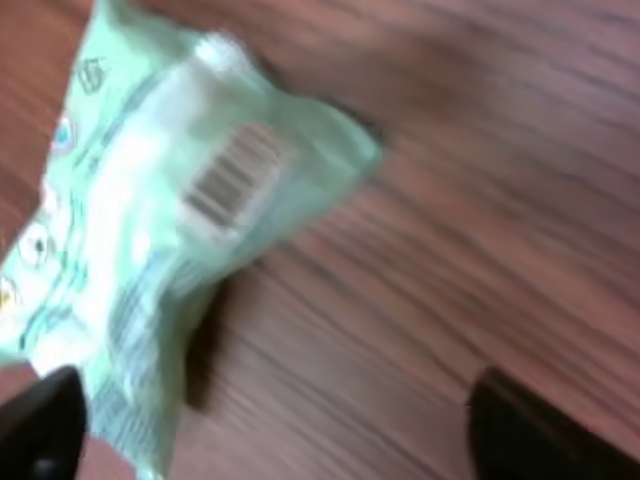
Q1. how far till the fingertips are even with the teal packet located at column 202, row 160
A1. About 45 mm.

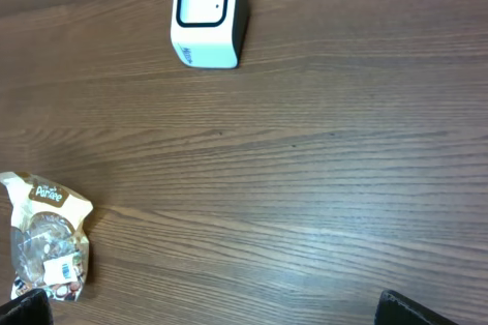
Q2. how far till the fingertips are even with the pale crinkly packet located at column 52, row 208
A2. About 327 mm.

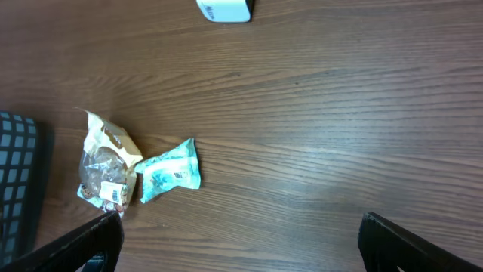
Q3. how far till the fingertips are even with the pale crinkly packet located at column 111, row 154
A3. About 315 mm.

